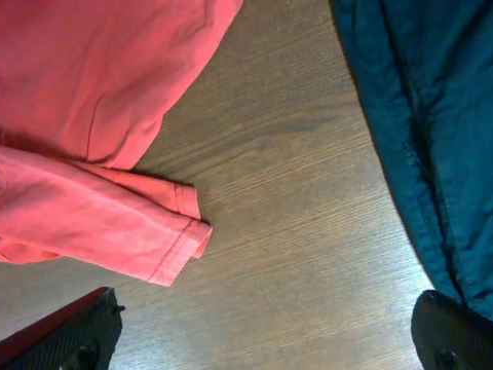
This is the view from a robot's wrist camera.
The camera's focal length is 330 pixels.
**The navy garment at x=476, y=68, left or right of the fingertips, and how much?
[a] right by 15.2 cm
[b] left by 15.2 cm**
a

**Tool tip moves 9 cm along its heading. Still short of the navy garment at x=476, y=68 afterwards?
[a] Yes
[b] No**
a

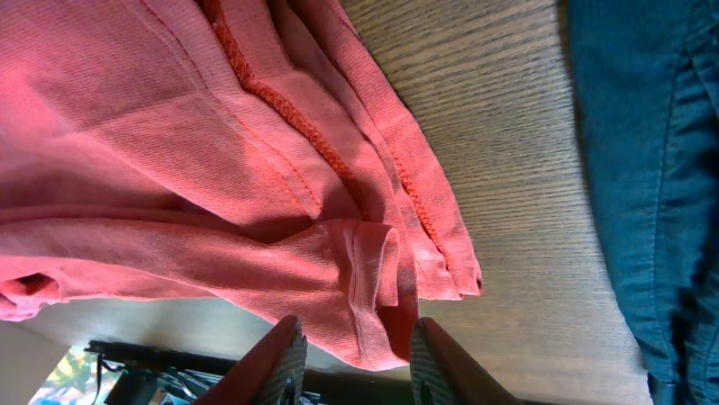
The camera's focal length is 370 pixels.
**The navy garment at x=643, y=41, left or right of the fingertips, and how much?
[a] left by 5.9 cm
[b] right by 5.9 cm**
b

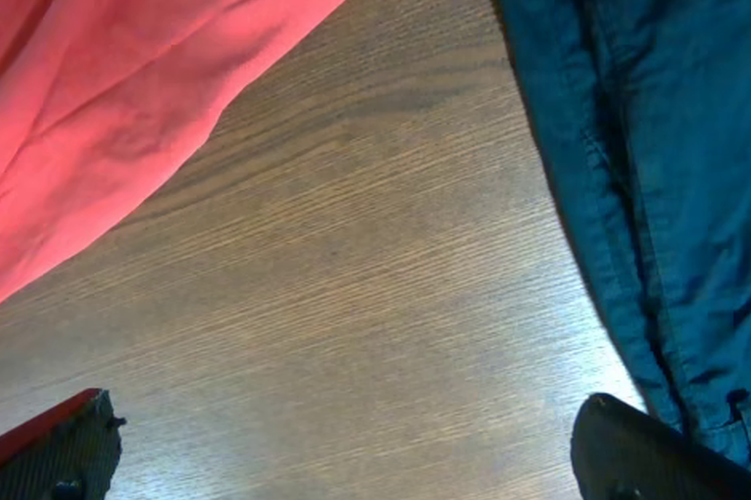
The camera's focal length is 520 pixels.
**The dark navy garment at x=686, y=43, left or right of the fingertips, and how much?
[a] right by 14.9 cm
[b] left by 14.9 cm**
a

